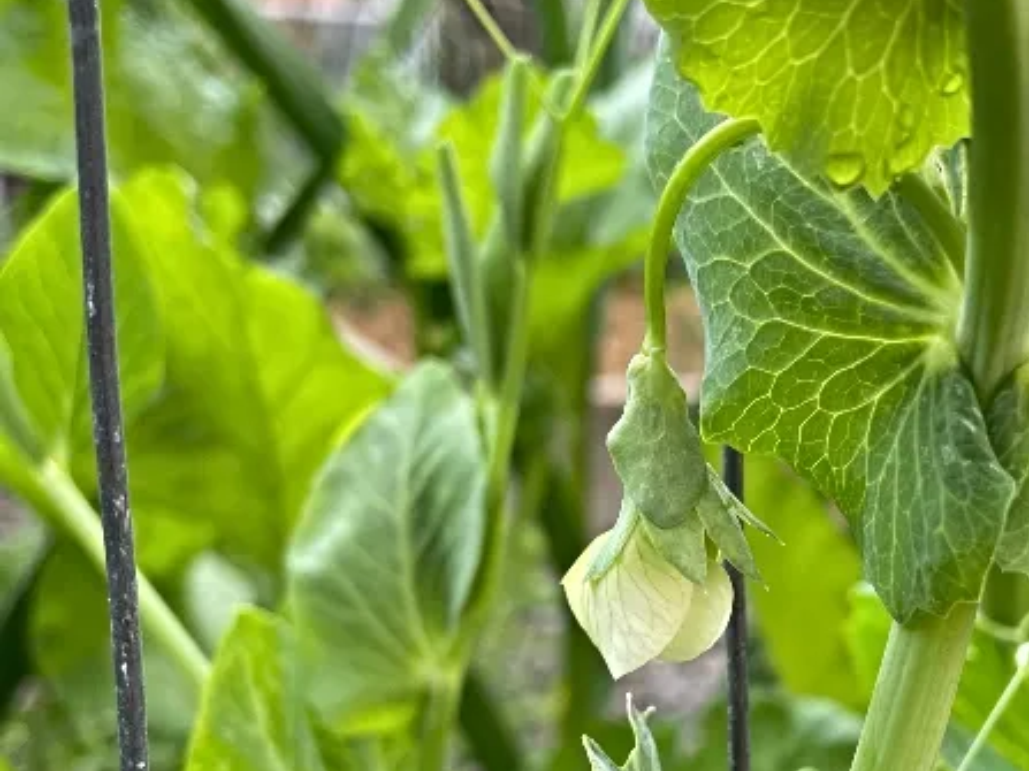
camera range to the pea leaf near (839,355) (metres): 0.210
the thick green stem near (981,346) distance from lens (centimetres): 19.9
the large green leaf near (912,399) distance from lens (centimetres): 20.7
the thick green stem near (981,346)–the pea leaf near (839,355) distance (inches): 0.6
